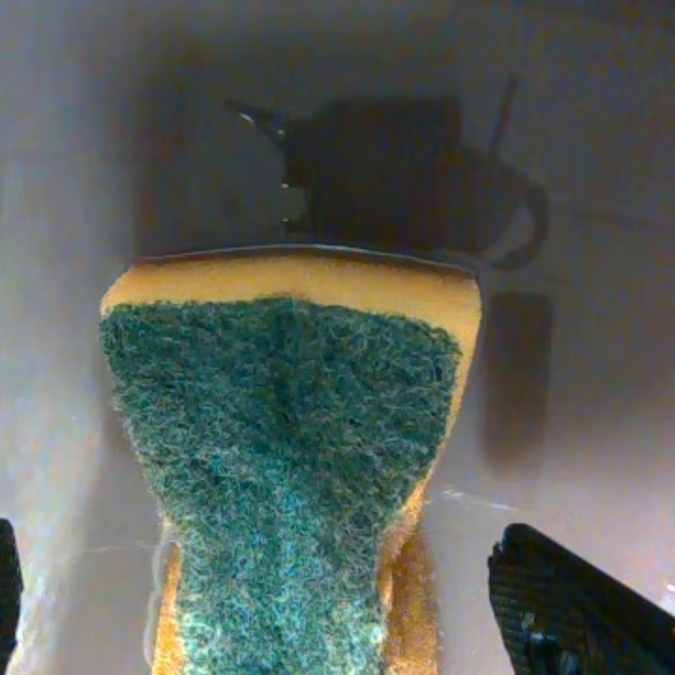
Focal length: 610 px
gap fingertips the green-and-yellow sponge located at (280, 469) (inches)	0.7
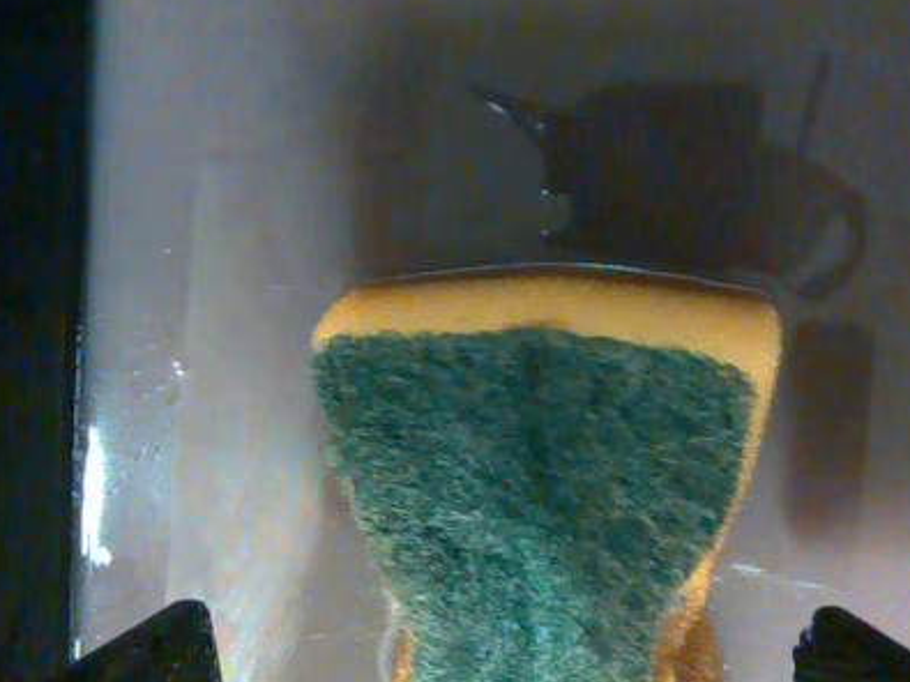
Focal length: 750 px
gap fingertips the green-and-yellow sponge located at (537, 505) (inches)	0.9
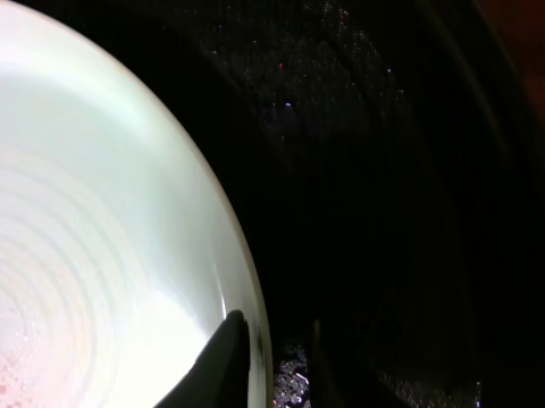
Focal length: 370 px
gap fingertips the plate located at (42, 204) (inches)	3.1
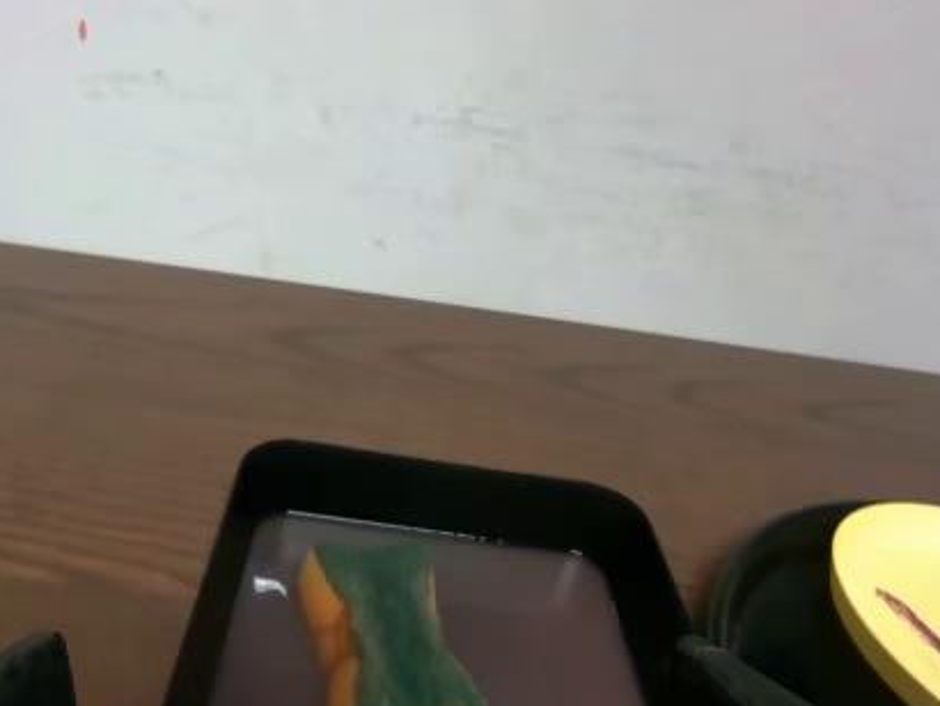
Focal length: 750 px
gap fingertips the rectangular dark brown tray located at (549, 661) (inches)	9.4
